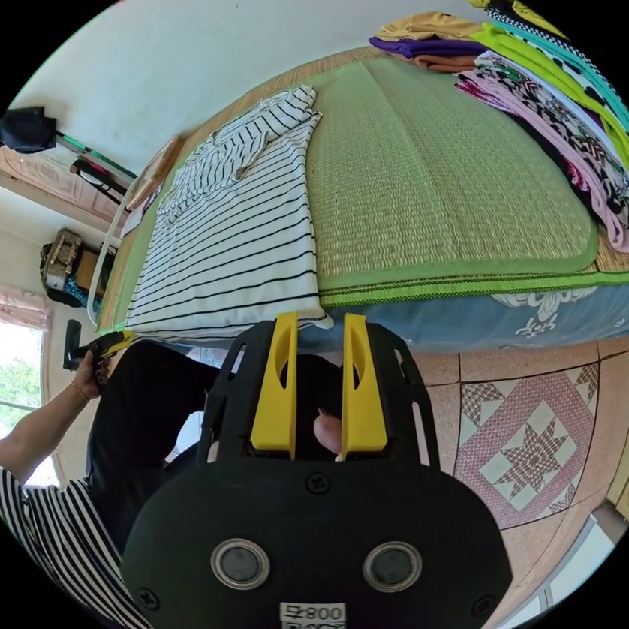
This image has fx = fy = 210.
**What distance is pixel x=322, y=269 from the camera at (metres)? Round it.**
0.23 metres

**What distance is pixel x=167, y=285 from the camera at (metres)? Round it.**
0.42 metres

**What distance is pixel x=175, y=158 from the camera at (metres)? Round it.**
0.81 metres

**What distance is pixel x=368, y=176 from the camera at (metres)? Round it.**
0.25 metres

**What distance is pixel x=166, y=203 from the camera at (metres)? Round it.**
0.59 metres

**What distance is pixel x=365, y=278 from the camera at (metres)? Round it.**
0.21 metres

